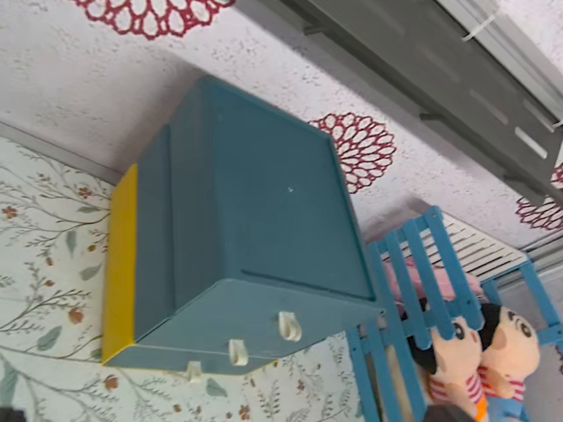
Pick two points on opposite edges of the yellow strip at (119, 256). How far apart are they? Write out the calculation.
Real size ≈ 18.7 cm
Edge pixels: (117, 353), (122, 178)
Size in the image = √((122 − 117)² + (353 − 178)²) = 175 px
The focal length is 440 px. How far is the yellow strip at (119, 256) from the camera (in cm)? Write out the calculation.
Distance = focal length × real size / size in the image = 440 × 18.7 / 175 = 47.0 cm
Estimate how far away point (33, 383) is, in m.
0.407
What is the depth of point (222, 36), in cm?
47.9
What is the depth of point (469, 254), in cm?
75.3
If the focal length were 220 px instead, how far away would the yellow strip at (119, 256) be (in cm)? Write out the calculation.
Distance = focal length × real size / size in the image = 220 × 18.7 / 175 = 23.5 cm
